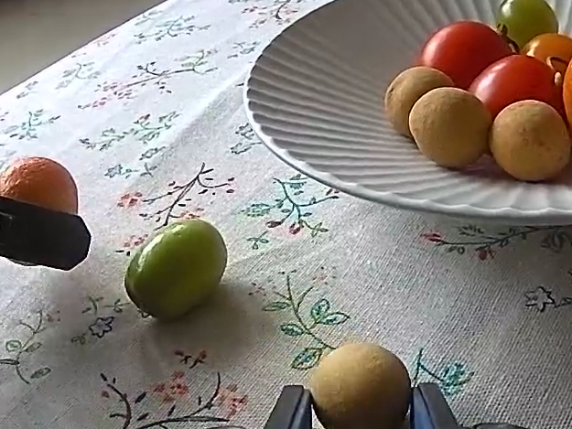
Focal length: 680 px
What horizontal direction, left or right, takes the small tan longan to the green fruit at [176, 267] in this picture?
left
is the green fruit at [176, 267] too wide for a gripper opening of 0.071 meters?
no
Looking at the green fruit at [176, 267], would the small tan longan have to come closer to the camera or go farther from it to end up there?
farther
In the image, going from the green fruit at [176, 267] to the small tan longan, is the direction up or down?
down
